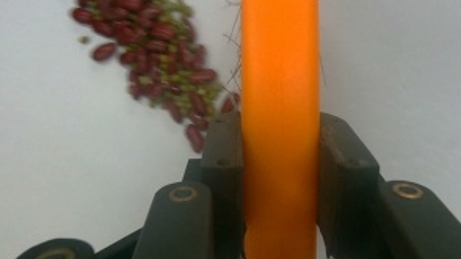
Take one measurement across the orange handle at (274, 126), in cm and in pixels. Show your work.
True span ≈ 1.9 cm
Edges: (242, 126), (319, 126)
Span in pixels = 319 - 242 = 77 px
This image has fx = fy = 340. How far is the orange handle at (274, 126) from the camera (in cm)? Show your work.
Depth = focal length * true span / span in pixels = 340 * 1.9 / 77 = 8.4 cm
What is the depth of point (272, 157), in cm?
8.1
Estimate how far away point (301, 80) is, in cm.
8.1
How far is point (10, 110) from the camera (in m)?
0.21
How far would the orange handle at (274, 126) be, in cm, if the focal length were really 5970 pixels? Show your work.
Depth = focal length * true span / span in pixels = 5970 * 1.9 / 77 = 147.3 cm
